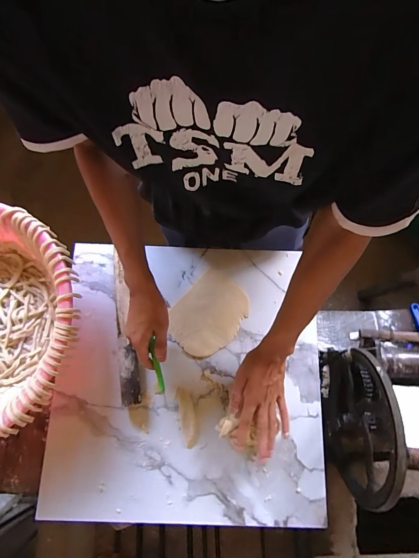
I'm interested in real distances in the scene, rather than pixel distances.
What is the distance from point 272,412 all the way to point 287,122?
433 millimetres

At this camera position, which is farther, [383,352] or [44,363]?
[383,352]

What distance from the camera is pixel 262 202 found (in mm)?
448

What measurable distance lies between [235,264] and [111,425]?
38.2 cm

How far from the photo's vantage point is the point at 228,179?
388 mm

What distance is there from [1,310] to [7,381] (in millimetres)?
135

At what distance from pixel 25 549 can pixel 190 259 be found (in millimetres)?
825

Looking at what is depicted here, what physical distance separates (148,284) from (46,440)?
1.143ft

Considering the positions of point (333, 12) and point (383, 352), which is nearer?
point (333, 12)

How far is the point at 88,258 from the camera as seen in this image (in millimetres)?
626

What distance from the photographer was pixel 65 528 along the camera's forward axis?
721mm

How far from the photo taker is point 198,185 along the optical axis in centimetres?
38.5

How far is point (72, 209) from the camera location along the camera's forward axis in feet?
6.573

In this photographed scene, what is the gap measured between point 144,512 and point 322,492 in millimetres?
309

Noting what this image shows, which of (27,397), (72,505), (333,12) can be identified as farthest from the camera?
(72,505)

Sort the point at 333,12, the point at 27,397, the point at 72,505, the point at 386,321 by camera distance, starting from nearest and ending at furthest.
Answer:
the point at 333,12 → the point at 27,397 → the point at 72,505 → the point at 386,321

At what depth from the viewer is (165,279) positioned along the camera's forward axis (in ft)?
2.005

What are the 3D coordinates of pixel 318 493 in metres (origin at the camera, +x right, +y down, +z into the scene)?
(0.190, 0.373, 0.530)

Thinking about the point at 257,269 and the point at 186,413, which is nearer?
the point at 186,413

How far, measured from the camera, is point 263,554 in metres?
0.830

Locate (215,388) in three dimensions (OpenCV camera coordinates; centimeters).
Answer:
(1.1, 20.6, 56.9)

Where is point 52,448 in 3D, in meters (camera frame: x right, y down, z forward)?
(-0.278, 0.300, 0.539)

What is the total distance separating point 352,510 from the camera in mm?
731
